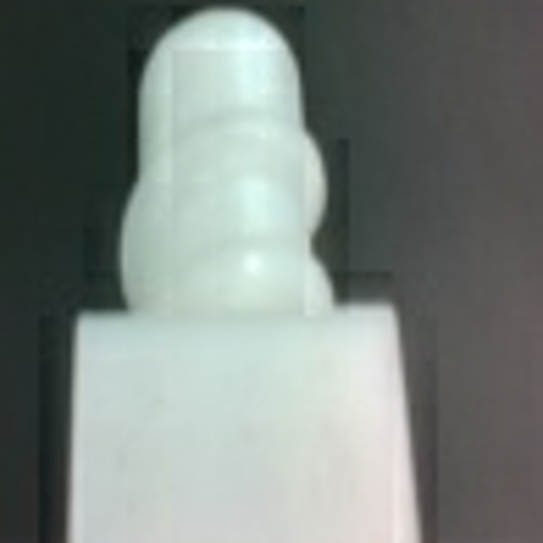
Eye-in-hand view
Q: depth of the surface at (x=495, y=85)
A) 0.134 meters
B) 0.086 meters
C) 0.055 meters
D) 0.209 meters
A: D) 0.209 meters
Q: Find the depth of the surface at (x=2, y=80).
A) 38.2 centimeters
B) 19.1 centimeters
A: B) 19.1 centimeters
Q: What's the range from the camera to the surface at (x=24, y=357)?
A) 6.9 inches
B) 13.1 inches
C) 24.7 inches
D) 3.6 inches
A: A) 6.9 inches
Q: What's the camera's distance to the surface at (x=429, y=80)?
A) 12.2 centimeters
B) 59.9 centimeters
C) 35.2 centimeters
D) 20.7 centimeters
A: D) 20.7 centimeters
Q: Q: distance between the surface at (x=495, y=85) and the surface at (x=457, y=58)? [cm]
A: 0.9 centimeters
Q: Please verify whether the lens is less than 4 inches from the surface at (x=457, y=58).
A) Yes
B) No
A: B) No
